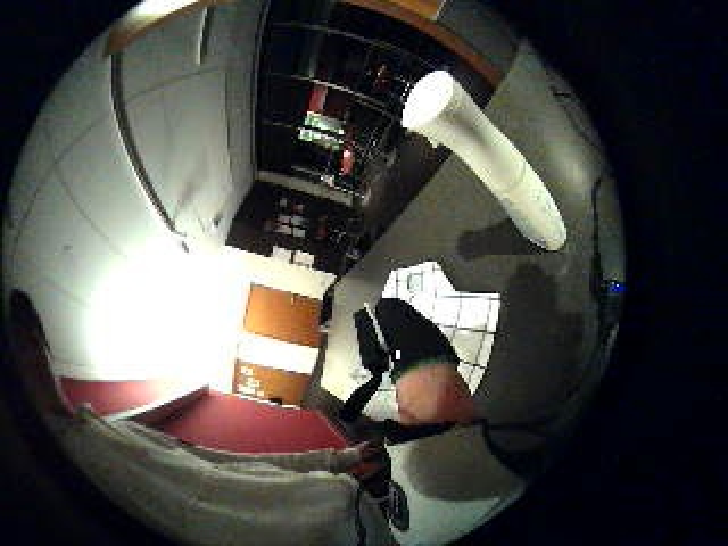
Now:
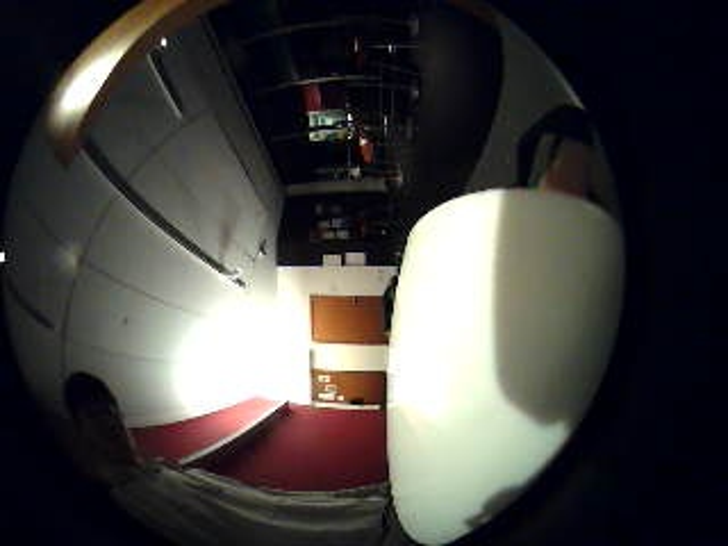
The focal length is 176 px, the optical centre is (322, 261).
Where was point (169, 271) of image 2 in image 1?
[123, 210]
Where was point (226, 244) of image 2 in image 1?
[184, 203]
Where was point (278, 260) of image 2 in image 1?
[227, 239]
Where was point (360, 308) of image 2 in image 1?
[296, 307]
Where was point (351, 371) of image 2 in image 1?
[275, 369]
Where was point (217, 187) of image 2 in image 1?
[197, 145]
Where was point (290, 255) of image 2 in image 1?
[240, 238]
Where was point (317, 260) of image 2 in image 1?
[266, 250]
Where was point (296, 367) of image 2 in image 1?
[220, 353]
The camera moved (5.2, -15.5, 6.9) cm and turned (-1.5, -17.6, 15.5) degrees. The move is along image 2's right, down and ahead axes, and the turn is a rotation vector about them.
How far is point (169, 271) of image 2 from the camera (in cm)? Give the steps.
Match in image 1: (123, 210)
Lens distortion: too large to triangulate
Depth ~ 152.7 cm
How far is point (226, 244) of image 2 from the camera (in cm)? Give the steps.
Match in image 1: (184, 203)
Lens distortion: too large to triangulate
Depth ~ 255.3 cm
